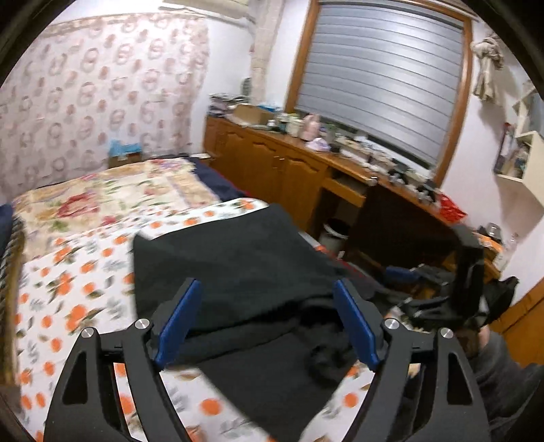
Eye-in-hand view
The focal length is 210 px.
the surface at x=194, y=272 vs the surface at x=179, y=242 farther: the surface at x=179, y=242
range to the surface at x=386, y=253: 77 centimeters
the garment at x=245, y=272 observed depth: 32 centimeters
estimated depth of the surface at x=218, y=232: 38 centimeters
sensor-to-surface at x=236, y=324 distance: 23 centimeters
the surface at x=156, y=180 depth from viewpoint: 102 centimeters
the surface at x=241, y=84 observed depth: 191 centimeters
